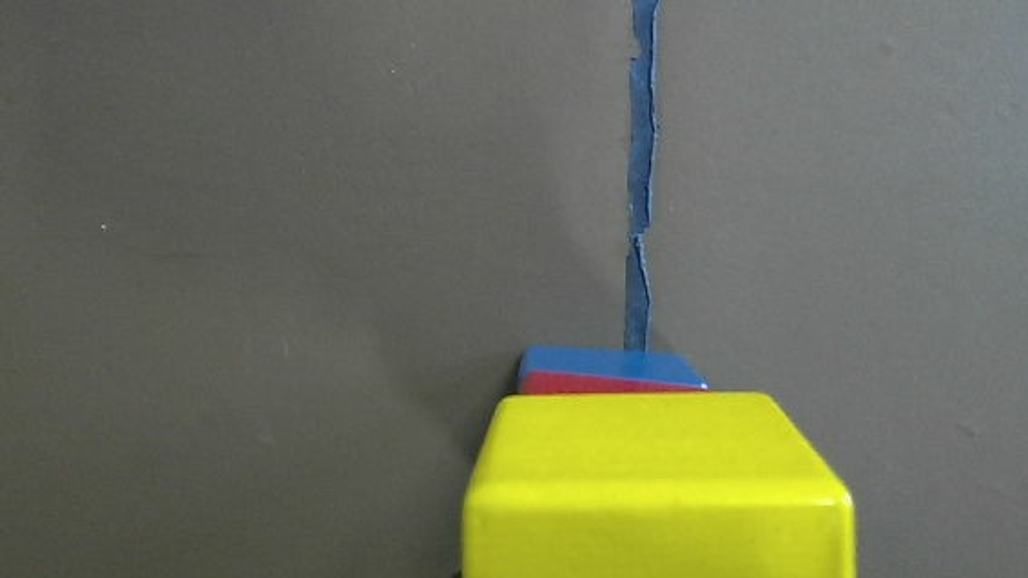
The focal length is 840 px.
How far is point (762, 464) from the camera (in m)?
0.13
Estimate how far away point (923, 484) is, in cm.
26.9
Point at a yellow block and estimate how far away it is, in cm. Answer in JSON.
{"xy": [675, 493], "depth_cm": 12.5}
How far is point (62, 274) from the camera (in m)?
0.26
